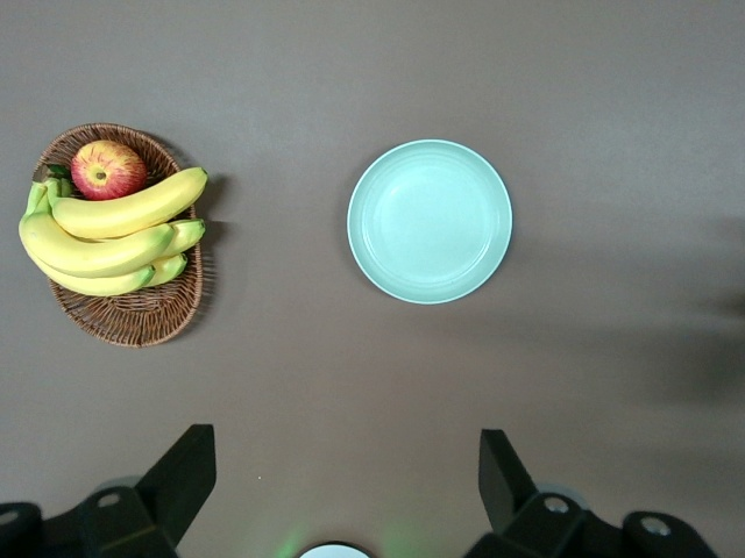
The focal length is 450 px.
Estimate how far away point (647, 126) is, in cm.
54.1
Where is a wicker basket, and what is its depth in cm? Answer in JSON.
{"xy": [127, 314], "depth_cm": 60.6}
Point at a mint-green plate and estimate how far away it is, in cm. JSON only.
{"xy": [428, 221], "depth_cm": 56.9}
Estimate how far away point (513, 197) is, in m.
0.565
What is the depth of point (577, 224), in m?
0.570
